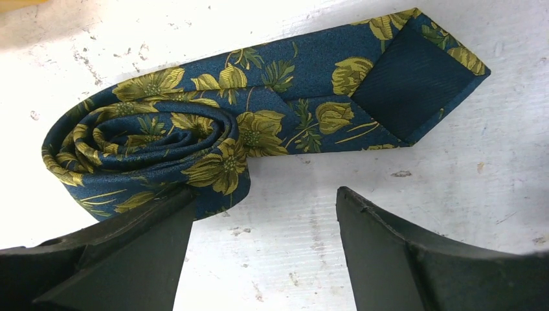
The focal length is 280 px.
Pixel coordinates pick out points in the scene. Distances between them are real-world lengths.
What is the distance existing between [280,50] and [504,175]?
14.4 centimetres

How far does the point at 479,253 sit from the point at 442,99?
0.10 m

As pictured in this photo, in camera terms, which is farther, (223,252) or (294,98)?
(223,252)

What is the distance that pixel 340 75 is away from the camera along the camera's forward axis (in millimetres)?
141

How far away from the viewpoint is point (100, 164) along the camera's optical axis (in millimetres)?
131

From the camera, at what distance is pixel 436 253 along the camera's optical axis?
61mm

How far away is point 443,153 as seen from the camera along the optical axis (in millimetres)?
158

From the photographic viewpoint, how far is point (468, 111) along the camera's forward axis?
0.15 m

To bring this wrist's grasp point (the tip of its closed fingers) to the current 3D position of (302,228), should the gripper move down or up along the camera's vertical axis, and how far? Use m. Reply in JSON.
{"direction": "down", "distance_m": 0.031}

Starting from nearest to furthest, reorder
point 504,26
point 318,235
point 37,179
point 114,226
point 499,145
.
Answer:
point 114,226 → point 504,26 → point 499,145 → point 318,235 → point 37,179

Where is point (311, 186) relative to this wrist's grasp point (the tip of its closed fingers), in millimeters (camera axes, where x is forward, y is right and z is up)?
(31, 30, -1)

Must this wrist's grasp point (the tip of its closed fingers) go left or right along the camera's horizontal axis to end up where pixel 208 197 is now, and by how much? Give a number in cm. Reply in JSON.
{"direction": "left", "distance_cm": 2.8}

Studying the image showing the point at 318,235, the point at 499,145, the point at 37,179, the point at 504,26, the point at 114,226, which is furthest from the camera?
the point at 37,179

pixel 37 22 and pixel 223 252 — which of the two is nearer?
pixel 37 22

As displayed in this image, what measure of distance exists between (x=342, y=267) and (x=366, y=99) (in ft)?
0.41

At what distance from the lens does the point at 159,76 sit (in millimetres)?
156

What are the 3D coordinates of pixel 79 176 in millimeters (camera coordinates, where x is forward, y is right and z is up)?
(125, -87, -8)

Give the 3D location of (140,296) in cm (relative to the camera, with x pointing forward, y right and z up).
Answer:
(9.2, -4.4, -4.5)

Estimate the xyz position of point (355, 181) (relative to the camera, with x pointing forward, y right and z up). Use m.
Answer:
(0.174, 0.051, -0.014)

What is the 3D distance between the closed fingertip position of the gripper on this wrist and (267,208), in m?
0.05

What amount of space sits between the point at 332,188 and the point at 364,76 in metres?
0.07

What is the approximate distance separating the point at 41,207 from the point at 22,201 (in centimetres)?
1.7

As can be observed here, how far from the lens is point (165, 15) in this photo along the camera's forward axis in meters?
0.15

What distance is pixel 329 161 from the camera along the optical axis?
171mm

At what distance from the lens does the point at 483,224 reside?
172 millimetres

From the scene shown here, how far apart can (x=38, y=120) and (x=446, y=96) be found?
25.6 centimetres
